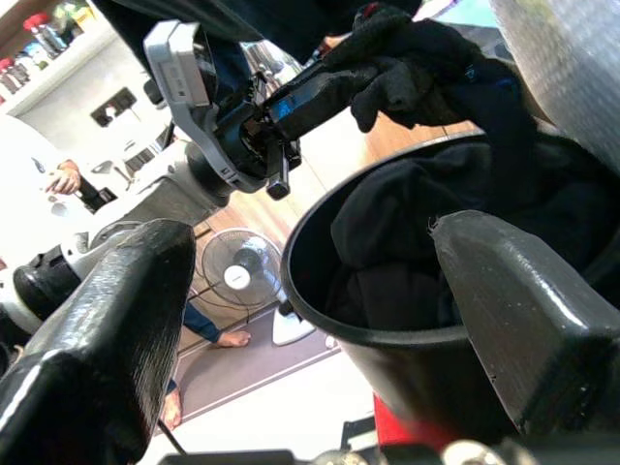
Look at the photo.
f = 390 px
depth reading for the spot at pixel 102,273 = 6.7 centimeters
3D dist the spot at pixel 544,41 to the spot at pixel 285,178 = 17.6 centimeters
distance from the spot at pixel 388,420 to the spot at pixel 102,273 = 47.6 centimeters
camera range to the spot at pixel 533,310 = 6.3 centimeters
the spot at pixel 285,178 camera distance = 23.2 centimeters
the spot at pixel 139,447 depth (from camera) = 6.7 centimeters
